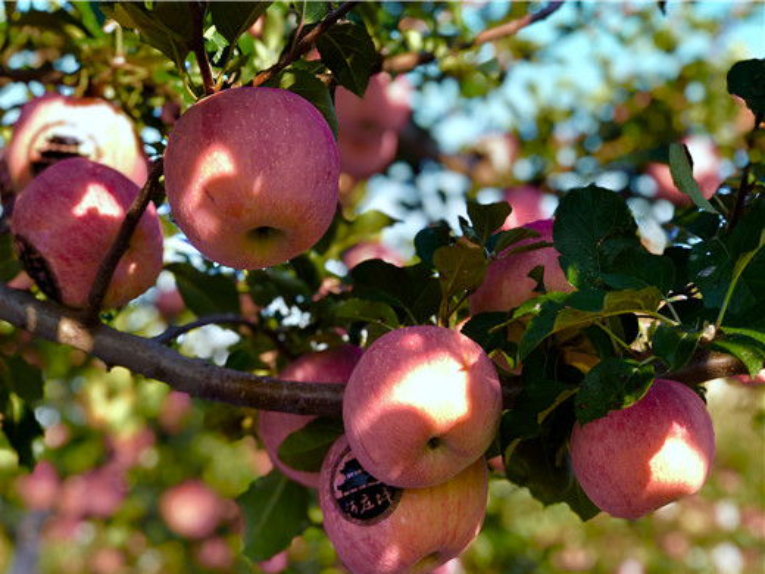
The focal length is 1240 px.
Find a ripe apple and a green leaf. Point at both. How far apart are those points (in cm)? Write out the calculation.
Ripe apple: pixel (252, 175), depth ~ 53.2 cm
Green leaf: pixel (272, 514), depth ~ 75.5 cm
Gap across the image ~ 17.8 cm
Depth gap = 75.5 - 53.2 = 22.3 cm
Straight-line distance = sqrt(gap across the image**2 + depth gap**2) = sqrt(17.8**2 + 22.3**2) = 28.5 cm
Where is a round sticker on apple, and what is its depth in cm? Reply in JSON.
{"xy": [361, 492], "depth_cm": 59.4}
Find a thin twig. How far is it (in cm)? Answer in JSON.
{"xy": [121, 243], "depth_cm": 57.6}
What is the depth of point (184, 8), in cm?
49.7
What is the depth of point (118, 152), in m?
0.746
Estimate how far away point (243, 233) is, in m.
0.548
